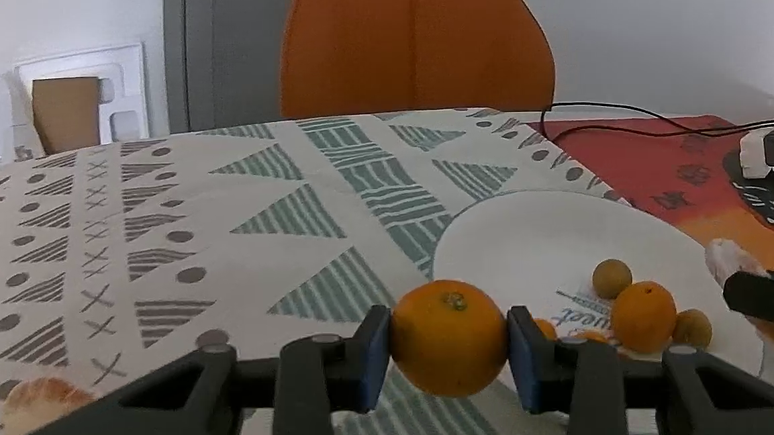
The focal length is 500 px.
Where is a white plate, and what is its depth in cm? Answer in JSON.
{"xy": [532, 249], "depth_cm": 33.5}
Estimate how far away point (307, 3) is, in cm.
64.2
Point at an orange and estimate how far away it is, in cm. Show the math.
Position in the image: (447, 333)
Edge pixels: (449, 280), (449, 395)
Apparent size = 395 - 280 = 115 px
Actual size: about 3.4 cm
Distance = focal length * actual size / apparent size = 500 * 3.4 / 115 = 14.8 cm
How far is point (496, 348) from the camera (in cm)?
13.9
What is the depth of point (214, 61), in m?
1.46
